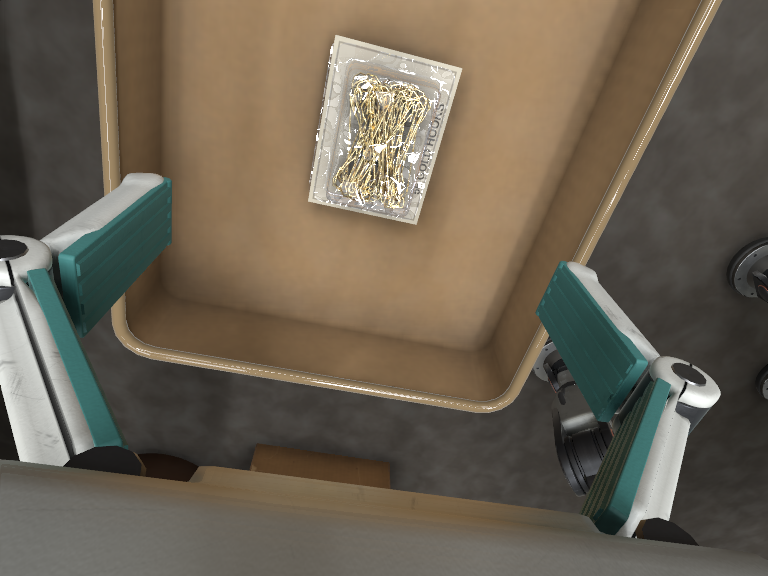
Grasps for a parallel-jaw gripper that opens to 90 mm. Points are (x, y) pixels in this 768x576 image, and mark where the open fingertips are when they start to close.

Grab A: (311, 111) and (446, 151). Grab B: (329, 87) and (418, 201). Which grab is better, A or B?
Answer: A

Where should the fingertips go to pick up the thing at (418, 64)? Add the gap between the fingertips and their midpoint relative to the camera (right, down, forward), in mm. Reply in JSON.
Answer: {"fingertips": [[305, 117], [451, 152]], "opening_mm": 90, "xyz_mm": [-2, -92, 284]}

